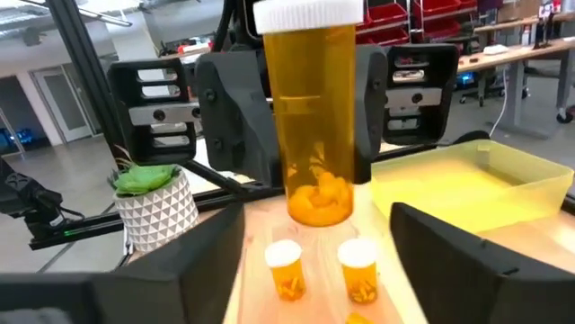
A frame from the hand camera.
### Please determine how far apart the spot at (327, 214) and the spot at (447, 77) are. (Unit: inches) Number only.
4.7

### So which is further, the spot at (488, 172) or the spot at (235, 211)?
spot at (488, 172)

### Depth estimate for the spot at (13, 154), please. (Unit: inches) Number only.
206.7

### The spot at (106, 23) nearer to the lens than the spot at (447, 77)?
no

